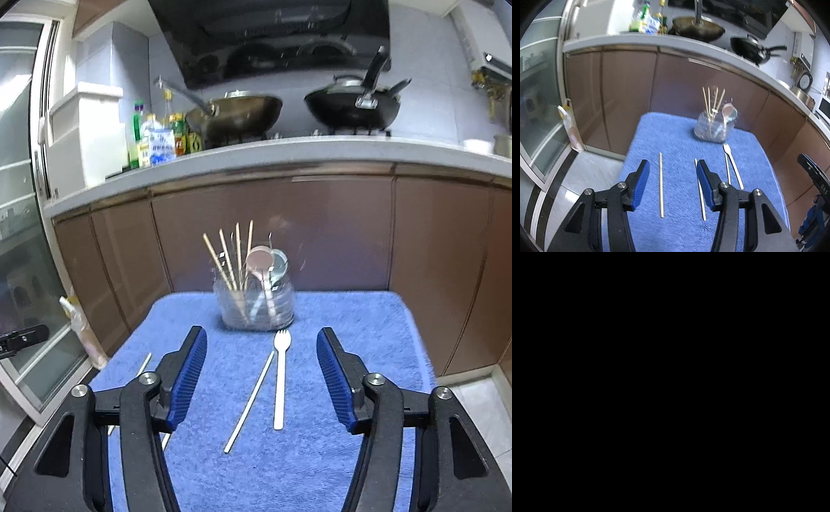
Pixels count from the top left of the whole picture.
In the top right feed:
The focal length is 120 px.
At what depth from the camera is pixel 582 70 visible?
0.402m

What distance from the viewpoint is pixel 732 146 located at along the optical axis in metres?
0.447

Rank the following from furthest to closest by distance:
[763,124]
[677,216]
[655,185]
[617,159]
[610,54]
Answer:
[617,159]
[763,124]
[610,54]
[655,185]
[677,216]

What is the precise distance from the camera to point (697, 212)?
226 mm

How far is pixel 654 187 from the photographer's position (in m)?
0.265

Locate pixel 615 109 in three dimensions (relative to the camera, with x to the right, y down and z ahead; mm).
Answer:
(-288, -102, 538)

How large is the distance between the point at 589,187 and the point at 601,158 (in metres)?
0.258

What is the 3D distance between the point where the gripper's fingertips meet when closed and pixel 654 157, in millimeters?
220

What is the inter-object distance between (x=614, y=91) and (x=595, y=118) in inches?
8.87

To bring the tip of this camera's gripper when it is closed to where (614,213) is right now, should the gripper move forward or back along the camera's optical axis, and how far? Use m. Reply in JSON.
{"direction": "back", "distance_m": 0.082}

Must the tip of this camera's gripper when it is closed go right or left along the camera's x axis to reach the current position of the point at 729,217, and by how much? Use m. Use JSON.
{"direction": "right", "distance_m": 0.031}

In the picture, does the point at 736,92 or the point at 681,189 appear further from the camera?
the point at 736,92

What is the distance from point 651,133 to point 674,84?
0.218 meters

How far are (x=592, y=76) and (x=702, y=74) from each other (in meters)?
0.501

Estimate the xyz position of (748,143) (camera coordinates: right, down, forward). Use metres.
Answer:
(0.357, 0.062, 0.482)

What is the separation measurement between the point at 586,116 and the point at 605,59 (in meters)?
0.360

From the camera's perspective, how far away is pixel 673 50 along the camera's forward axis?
373 millimetres

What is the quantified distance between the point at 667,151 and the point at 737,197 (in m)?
0.312

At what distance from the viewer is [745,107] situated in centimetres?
49.8

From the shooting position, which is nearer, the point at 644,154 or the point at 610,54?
the point at 644,154

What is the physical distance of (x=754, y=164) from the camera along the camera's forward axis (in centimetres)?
38.0

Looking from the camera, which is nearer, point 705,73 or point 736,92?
point 705,73

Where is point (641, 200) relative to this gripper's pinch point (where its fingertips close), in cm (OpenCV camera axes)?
(-7.1, 12.4, 9.8)

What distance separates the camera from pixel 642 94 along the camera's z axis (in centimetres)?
49.1

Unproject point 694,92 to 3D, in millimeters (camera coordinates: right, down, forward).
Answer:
(88, -158, 478)

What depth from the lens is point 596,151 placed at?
75.0cm

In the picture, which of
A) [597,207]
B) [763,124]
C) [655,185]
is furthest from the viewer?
[763,124]
